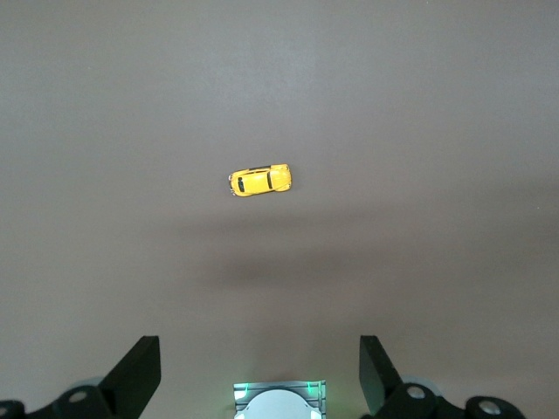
Tell me how far into the scene the surface at (x=116, y=381) sits, measured from the camera.
Answer:
4.5 inches.
is the camera less than 10 inches away from the surface at (x=364, y=285)
Answer:
No.
How much distance separates the camera from the surface at (x=75, y=138)?
Answer:
23.2 inches.
The surface at (x=293, y=355) — depth?
Answer:
27.6 inches.
I need to know if the surface at (x=310, y=264) is closer than 20 inches to the camera.
Answer:
No.
I'd like the distance from the camera to the surface at (x=183, y=340).
Answer:
27.1 inches.
